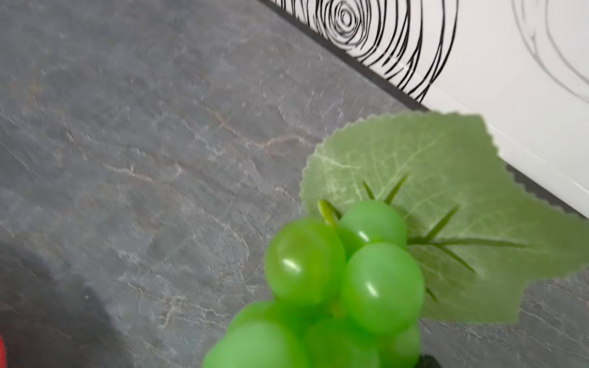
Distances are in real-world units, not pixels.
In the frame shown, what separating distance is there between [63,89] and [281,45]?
237 mm

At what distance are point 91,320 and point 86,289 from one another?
0.073 ft

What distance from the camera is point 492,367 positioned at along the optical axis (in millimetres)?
237

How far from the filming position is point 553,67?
29.6 cm

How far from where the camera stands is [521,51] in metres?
0.311

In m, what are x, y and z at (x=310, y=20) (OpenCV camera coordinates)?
(0.026, -0.226, 0.507)

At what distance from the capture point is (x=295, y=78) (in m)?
0.408

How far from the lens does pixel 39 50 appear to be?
0.415m

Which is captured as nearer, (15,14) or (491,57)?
(491,57)

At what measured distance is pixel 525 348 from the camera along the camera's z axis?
0.801 ft

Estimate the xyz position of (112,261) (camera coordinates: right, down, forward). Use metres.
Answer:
(-0.134, 0.054, 0.280)

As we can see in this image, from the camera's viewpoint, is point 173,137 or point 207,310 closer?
point 207,310

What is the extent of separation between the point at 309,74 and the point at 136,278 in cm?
27.1

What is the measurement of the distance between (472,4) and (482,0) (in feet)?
0.034

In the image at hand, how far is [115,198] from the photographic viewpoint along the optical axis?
310mm

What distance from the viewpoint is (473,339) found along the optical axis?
9.76 inches

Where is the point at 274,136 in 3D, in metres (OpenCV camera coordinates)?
(-0.018, -0.046, 0.355)

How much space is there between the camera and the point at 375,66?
1.492 feet

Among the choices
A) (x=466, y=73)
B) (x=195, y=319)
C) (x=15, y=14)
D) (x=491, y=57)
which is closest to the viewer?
(x=195, y=319)

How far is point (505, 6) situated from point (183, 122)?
0.332 m

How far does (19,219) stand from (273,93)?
0.243m

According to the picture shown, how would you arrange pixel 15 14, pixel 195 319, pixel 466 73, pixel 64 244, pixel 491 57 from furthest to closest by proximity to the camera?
pixel 15 14 > pixel 466 73 > pixel 491 57 > pixel 64 244 > pixel 195 319

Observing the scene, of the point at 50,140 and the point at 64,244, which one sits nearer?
the point at 64,244
